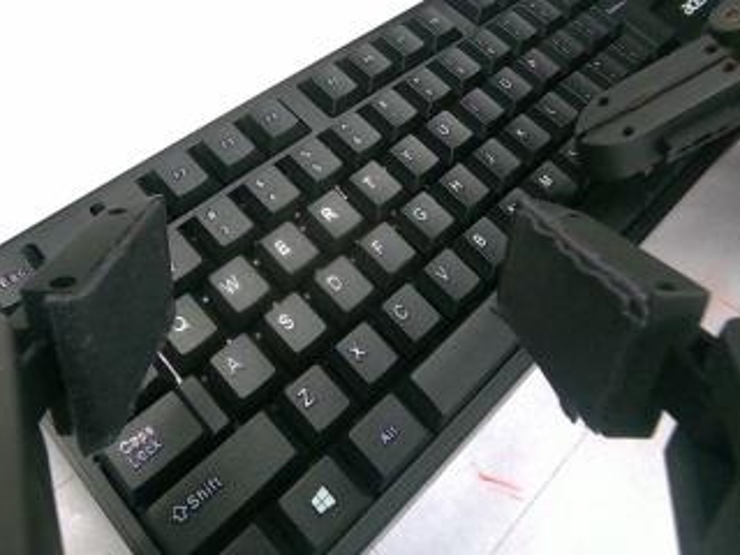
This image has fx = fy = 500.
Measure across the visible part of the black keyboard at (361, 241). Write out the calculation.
Real size ≈ 13.1 cm
Opposite edges: (270, 88), (472, 428)
Size in the image = √((472 - 270)² + (428 - 88)²) = 395 px
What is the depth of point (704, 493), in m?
0.065
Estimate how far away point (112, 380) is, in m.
0.085
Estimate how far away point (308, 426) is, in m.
0.130
